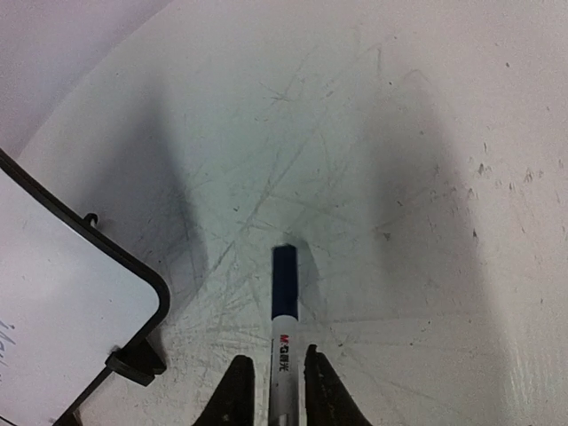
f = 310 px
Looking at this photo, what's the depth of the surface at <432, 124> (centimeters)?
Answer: 14.5 cm
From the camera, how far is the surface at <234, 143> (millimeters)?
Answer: 204 mm
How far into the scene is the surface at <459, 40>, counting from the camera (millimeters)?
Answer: 149 mm
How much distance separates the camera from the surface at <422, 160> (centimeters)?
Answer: 14.3 cm
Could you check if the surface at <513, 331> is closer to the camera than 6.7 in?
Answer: Yep
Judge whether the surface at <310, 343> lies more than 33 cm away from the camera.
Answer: Nope
